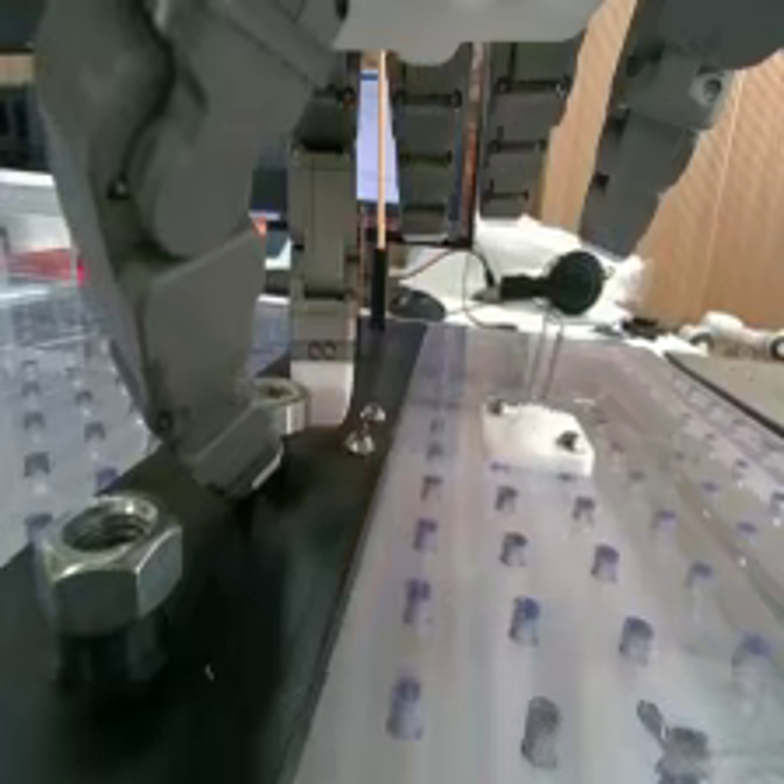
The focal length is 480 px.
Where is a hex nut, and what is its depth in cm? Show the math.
Location: (106, 568)
Edges: (85, 512), (138, 618)
Span in the image = sqrt((138 - 85)^2 + (618 - 512)^2) = 119 px
Physical span: about 1.8 cm
Distance = focal length * physical span / span in the image = 480 * 1.8 / 119 = 7.3 cm
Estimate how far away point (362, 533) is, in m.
0.119
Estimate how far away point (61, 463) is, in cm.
14.8
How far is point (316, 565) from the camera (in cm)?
10.6
